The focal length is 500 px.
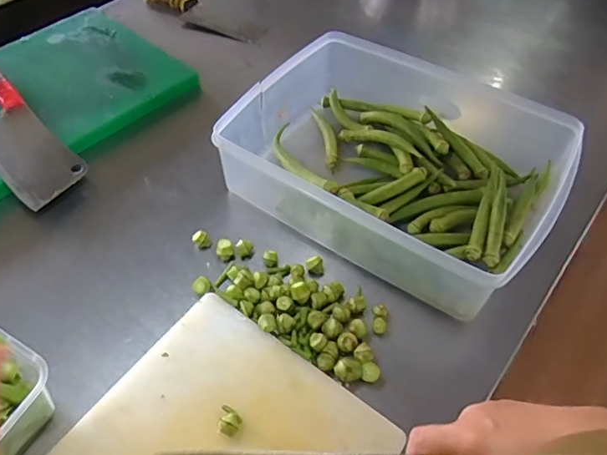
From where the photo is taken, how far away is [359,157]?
2.268 ft

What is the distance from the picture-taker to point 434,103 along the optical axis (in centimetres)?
70.8

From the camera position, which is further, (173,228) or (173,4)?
(173,4)

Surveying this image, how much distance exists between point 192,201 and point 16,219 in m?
0.222

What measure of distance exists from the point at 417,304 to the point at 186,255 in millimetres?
277

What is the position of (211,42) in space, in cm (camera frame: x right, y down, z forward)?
(-16.7, -34.0, 90.2)

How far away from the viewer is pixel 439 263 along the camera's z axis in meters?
0.492

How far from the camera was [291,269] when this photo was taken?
582 mm

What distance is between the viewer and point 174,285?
57.7 cm

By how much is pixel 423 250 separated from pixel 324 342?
0.136m

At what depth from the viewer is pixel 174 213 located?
0.646m

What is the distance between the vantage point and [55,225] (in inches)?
24.67

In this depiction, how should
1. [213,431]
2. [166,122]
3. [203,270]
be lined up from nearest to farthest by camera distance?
[213,431] < [203,270] < [166,122]

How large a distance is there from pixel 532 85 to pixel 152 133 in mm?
643

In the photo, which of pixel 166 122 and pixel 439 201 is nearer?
pixel 439 201

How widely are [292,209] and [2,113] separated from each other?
1.508 feet

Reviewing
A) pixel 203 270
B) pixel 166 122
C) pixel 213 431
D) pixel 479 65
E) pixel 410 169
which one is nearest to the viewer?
pixel 213 431

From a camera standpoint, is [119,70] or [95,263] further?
[119,70]

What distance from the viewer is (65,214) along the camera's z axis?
637mm

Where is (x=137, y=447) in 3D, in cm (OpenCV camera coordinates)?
(-14.8, 19.6, 45.0)

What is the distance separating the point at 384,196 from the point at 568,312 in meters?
1.200

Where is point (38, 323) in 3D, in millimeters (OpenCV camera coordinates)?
(-291, 105, 542)

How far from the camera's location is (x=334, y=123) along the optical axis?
2.454 feet
